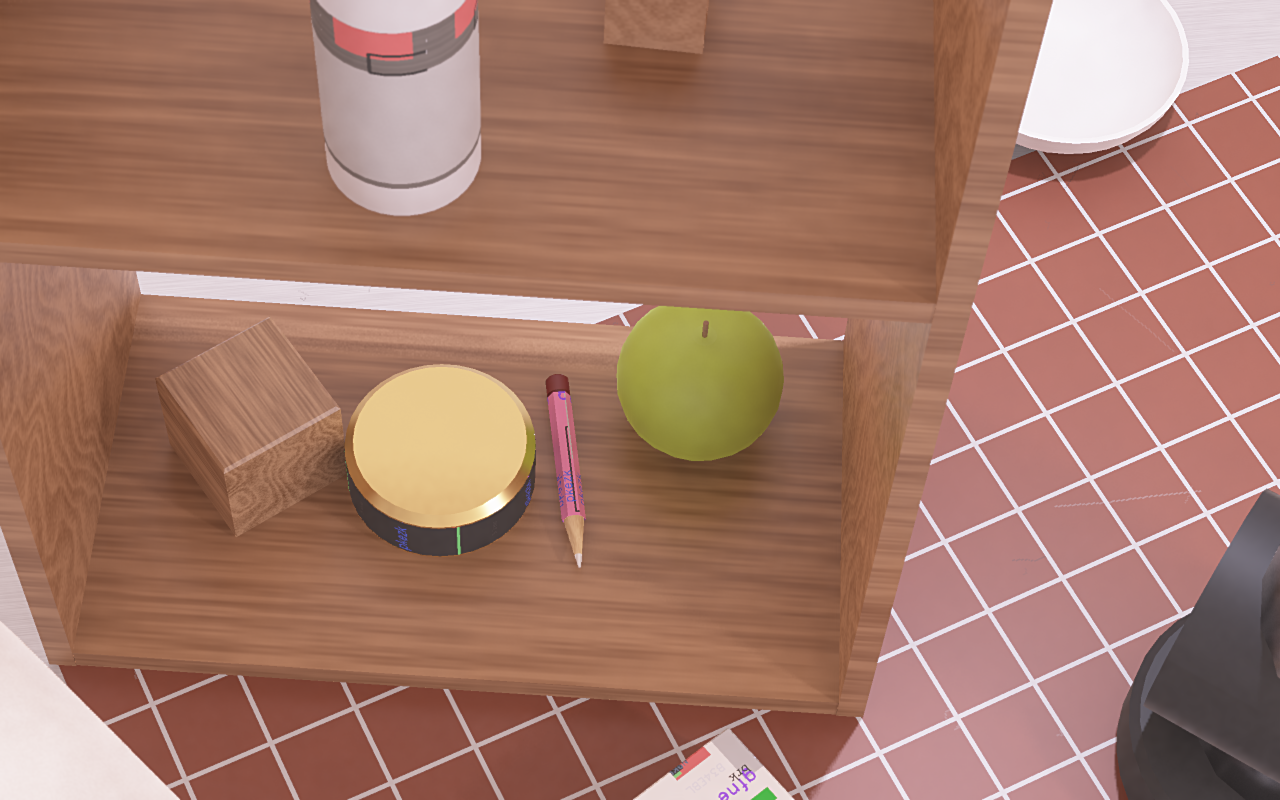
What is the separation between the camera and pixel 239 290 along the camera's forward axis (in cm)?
123.2

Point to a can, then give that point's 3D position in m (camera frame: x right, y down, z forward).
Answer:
(440, 460), at (-0.088, 0.027, 1.131)

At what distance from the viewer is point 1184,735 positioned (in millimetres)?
1087

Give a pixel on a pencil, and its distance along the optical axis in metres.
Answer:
[566,460], 1.162 metres

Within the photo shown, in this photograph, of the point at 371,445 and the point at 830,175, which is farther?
the point at 371,445

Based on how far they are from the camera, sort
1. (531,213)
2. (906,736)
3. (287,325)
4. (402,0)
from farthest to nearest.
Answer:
1. (287,325)
2. (906,736)
3. (531,213)
4. (402,0)

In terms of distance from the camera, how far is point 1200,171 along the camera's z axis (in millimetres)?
1292

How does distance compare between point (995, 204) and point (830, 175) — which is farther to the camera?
point (830, 175)

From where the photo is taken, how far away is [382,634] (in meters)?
1.12

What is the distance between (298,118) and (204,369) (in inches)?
10.43

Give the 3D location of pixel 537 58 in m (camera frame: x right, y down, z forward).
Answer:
(-0.036, -0.120, 0.901)

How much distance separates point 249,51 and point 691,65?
155 millimetres

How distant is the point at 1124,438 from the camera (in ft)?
3.96

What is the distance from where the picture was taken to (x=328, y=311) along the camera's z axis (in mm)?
1213

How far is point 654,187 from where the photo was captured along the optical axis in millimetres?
873

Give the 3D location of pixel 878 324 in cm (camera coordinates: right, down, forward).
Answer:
(9.8, -3.1, 104.8)

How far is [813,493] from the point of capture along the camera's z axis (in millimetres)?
1170

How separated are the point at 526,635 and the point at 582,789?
0.07 metres

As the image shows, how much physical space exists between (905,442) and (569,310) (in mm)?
338
